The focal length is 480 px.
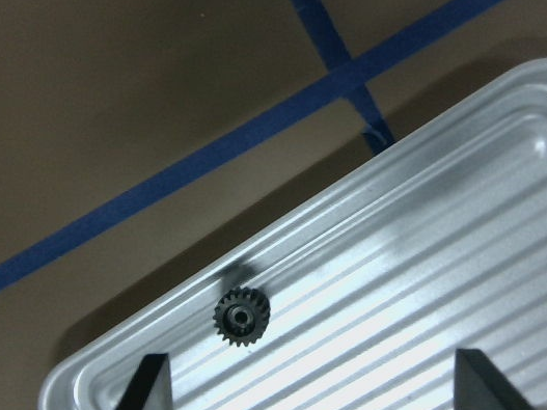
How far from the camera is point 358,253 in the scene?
194mm

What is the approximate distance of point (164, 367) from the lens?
14.0 cm

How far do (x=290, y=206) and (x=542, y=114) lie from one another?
10.0cm

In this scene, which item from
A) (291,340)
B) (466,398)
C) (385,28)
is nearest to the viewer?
(466,398)

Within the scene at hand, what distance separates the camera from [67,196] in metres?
0.20

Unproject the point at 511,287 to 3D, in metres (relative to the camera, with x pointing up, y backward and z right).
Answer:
(-0.032, -0.191, 0.094)

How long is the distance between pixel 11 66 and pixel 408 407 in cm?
21.4

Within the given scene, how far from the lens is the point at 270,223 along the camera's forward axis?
7.71 inches

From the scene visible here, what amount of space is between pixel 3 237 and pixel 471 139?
0.642 feet

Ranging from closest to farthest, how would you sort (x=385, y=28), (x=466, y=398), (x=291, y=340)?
(x=466, y=398), (x=385, y=28), (x=291, y=340)

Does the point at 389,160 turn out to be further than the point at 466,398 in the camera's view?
Yes

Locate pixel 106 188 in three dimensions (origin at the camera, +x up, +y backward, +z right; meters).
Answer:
(0.007, -0.199, -0.069)

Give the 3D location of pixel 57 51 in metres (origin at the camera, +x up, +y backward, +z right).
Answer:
(0.061, -0.190, -0.086)

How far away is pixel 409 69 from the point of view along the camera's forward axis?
0.591ft

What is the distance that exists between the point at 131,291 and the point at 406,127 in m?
0.13

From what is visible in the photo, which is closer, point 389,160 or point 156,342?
point 389,160

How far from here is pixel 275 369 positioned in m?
0.21

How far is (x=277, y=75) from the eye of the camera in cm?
18.5

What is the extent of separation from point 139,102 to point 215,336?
0.333 feet

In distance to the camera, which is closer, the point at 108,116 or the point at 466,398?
the point at 466,398

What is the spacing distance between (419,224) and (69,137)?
0.477ft

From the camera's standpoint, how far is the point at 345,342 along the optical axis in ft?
0.66

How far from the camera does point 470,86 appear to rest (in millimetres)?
179
